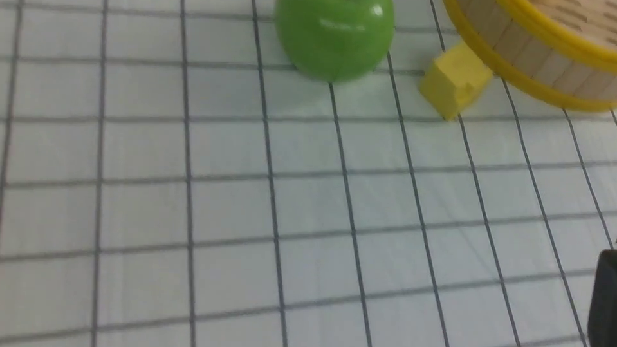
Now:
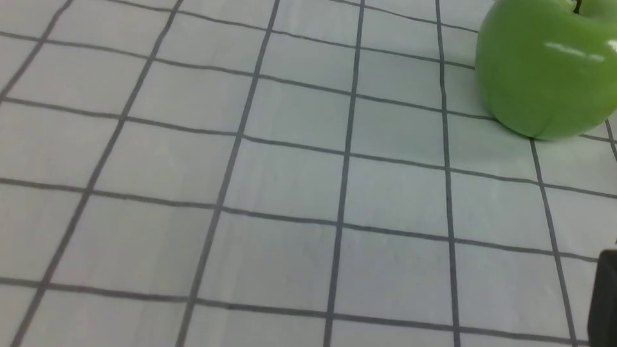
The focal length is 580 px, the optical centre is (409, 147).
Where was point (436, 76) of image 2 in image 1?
[251, 34]
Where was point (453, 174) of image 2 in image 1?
[270, 123]
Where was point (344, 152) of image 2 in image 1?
[184, 119]
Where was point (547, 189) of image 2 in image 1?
[341, 124]
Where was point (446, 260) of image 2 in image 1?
[267, 192]
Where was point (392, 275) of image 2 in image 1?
[230, 207]
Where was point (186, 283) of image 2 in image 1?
[90, 240]
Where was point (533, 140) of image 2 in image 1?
[331, 84]
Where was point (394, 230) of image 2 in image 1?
[229, 175]
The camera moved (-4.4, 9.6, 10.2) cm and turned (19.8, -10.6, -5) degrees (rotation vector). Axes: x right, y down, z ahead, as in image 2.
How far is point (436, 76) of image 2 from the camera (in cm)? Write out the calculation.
Same point in image 1: (251, 34)
Lens distortion: small
Without the rotation = (251, 34) rotated by (-19.8, 10.6, 5) degrees = (365, 229)
Shift in y = 229 - 76 = 153 px
Pixels from centre = 229 - 147 = 82 px
Depth = (focal length × move down - pixels from centre × move ahead) / shift = (580 × 9.6 - 82 × 10.2) / 153 = (5568 - 836.4) / 153 = 4731.6 / 153 = 30.9 cm
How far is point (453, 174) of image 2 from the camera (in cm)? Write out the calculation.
Same point in image 1: (270, 123)
Lens distortion: small
Without the rotation = (270, 123) rotated by (-19.8, 10.6, 5) degrees = (371, 319)
Shift in y = 319 - 174 = 145 px
Pixels from centre = 319 - 147 = 172 px
Depth = (focal length × move down - pixels from centre × move ahead) / shift = (580 × 9.6 - 172 × 10.2) / 145 = (5568 - 1754.4) / 145 = 3813.6 / 145 = 26.3 cm
